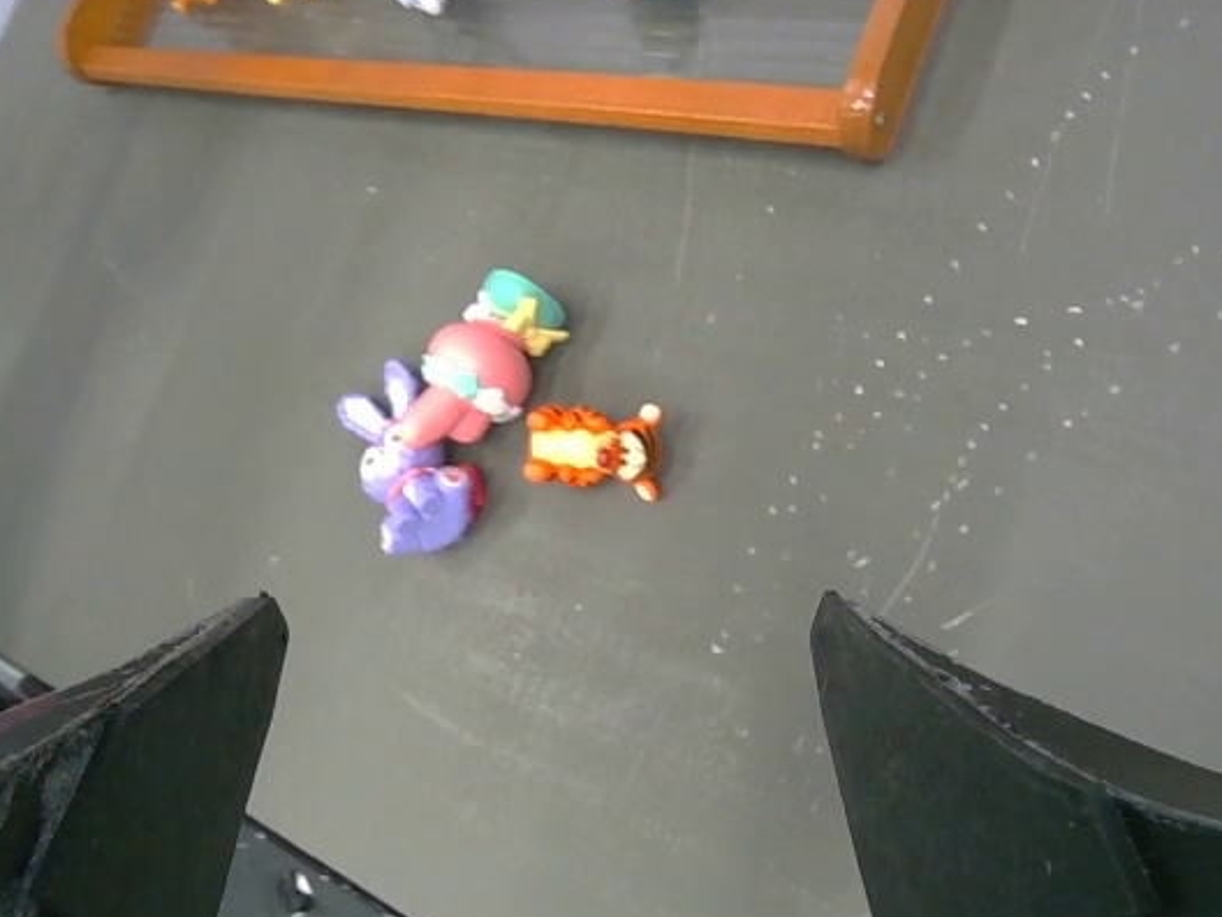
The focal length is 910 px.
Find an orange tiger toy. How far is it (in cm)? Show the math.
Location: (577, 445)
Opposite edges: (528, 452), (660, 452)
Span in pixels = 660 - 528 = 132 px
Physical span: about 4.9 cm
Depth = focal length * physical span / span in pixels = 910 * 4.9 / 132 = 33.8 cm
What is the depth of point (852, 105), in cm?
30.2
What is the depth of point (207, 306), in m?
0.472
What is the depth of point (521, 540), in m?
0.357
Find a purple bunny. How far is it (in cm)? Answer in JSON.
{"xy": [433, 499], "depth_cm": 34.0}
